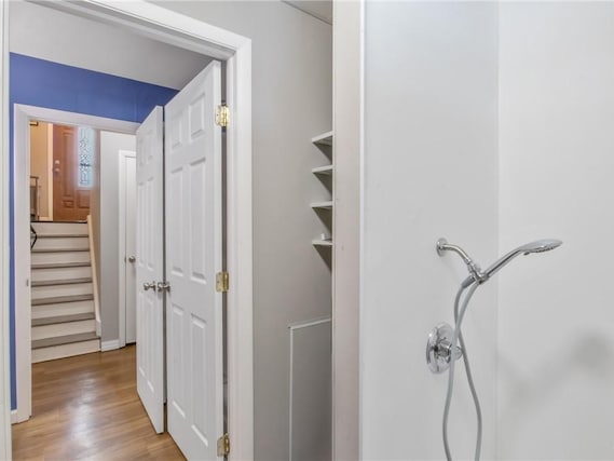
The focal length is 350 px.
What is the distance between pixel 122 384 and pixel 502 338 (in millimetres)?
2892

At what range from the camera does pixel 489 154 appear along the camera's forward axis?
1245 mm

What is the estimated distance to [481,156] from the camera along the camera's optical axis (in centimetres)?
121

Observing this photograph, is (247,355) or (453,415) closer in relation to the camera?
(453,415)

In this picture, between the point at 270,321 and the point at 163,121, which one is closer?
the point at 270,321

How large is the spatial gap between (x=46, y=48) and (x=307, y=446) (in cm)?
276

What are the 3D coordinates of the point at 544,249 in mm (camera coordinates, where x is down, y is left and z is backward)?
(48, -588, -857)

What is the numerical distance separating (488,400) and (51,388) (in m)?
3.22

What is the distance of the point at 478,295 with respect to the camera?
1201 millimetres

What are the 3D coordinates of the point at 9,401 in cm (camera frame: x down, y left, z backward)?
(50, 87, -103)

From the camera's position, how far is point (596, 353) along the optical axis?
1.06 meters

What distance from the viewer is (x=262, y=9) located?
5.22ft

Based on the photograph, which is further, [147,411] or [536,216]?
[147,411]

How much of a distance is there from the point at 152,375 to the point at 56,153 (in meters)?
5.06

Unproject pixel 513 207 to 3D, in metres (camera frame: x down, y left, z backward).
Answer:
(-0.08, -0.74, -1.24)

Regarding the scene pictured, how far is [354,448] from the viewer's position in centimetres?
86

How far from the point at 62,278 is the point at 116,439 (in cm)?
279

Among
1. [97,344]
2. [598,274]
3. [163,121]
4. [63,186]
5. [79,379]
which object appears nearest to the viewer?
[598,274]

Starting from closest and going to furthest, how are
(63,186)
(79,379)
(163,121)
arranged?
(163,121) < (79,379) < (63,186)

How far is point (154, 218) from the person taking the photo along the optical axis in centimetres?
222

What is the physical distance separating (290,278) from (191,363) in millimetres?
708

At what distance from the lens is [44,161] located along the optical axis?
5.66 meters

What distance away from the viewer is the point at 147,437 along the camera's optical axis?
2.17 metres
